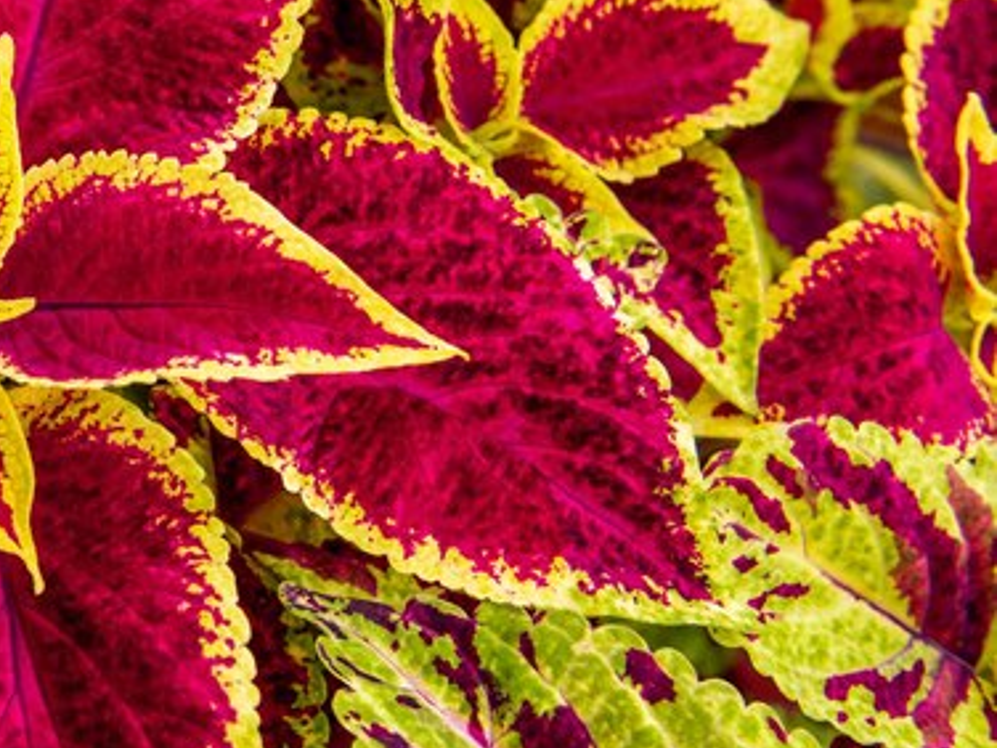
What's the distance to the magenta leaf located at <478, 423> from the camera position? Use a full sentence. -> Seen from the camera, the magenta leaf located at <478, 423> lies at a depth of 318 mm.
